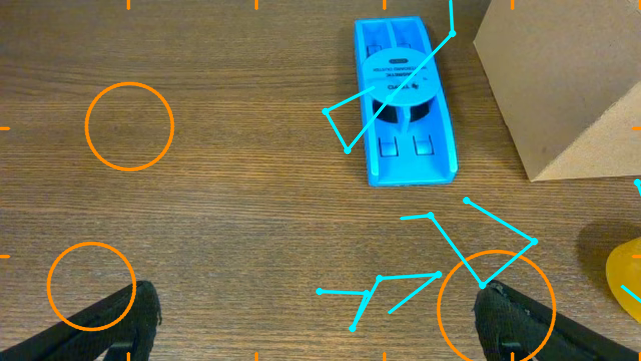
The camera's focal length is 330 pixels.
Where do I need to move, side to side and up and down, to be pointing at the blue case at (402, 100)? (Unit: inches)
right 2.0, up 1.1
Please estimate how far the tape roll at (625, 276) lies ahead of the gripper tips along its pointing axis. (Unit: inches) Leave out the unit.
2.1
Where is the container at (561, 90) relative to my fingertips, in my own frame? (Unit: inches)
right 5.0, up 1.6, forward 4.0
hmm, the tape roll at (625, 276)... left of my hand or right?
right
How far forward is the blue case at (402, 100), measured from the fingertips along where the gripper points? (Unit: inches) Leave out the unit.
5.3
